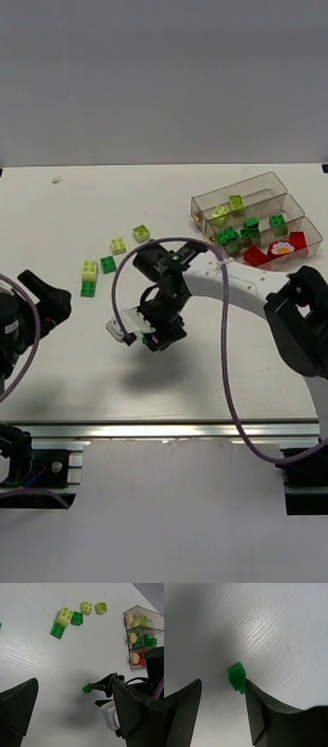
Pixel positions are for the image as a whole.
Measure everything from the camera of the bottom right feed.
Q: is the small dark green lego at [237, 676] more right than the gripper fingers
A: Yes
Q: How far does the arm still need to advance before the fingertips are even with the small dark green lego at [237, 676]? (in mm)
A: 5 millimeters
